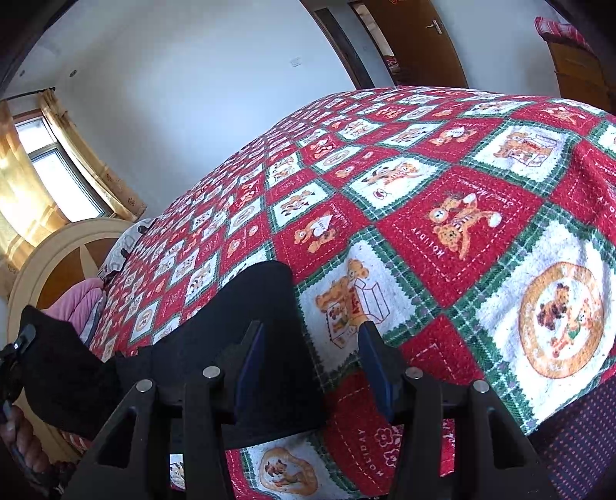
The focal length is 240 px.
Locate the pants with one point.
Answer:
(246, 319)

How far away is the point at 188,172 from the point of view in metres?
2.109

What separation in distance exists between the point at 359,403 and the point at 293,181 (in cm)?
36.9

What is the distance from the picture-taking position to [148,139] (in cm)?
175.8

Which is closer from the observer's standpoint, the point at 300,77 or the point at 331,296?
the point at 331,296

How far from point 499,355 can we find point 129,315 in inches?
25.00

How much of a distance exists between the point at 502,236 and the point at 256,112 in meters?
2.463

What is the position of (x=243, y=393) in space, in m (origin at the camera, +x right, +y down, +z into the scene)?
(-0.025, 0.048, 0.076)

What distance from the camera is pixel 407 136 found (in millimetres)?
292

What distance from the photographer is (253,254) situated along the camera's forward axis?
0.957 feet

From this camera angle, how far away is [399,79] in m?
2.982

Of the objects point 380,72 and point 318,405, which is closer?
point 318,405

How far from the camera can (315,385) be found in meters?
0.143

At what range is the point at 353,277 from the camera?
0.567ft

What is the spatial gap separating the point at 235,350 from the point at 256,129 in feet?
8.090

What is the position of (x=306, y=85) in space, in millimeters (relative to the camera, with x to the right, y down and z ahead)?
(-37, -1809, 1890)

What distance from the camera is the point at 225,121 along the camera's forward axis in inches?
75.80
